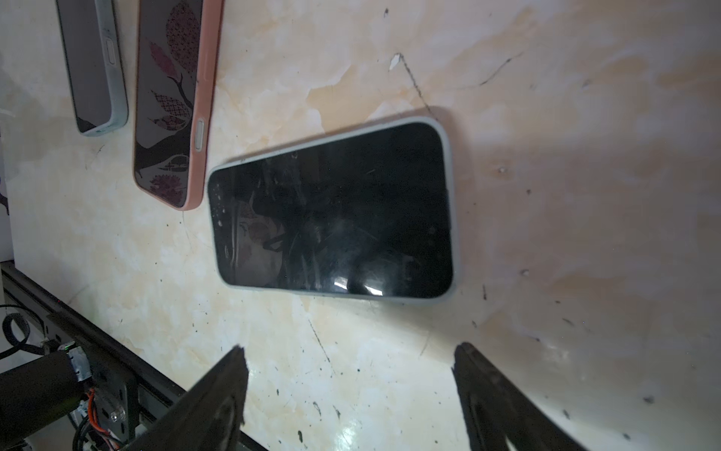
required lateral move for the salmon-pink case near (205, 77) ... left
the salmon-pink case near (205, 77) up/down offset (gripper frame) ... up 8.8 centimetres
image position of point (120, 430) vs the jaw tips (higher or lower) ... lower
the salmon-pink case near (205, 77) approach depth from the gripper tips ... 11.7 centimetres
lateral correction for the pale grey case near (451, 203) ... right 4.2 centimetres
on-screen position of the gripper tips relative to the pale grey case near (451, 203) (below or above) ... below
